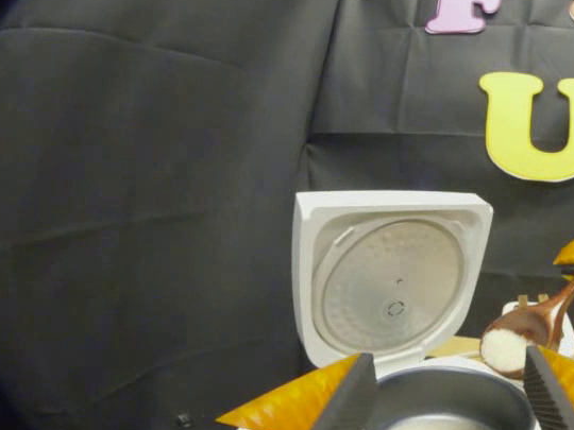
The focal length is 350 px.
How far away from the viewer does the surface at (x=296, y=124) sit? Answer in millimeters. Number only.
975

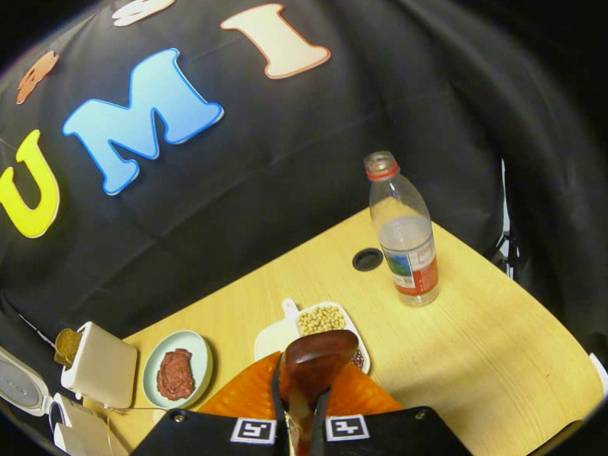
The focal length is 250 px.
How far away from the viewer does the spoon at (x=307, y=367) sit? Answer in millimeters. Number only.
74

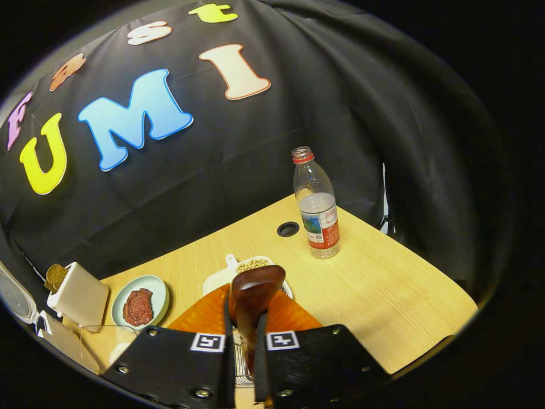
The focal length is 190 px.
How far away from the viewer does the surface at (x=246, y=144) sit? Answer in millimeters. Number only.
538

